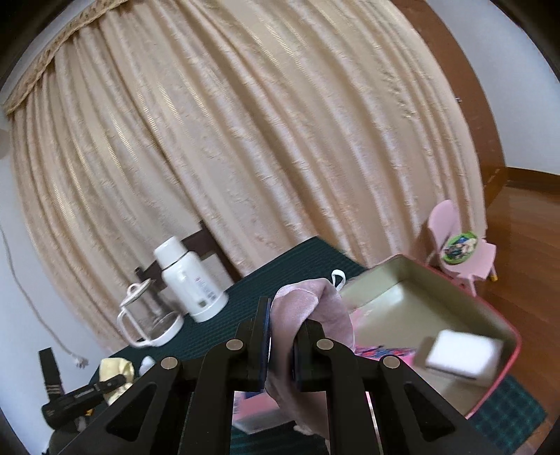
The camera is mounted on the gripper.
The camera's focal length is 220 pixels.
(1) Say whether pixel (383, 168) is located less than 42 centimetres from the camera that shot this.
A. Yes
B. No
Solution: B
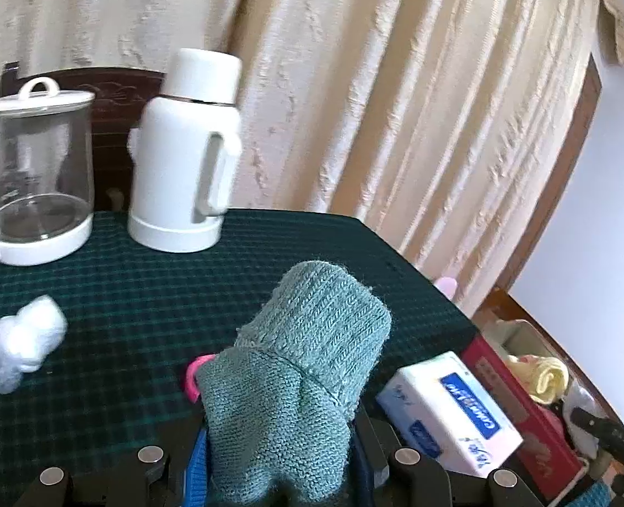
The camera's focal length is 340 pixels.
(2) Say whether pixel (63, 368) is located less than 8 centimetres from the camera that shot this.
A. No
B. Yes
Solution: A
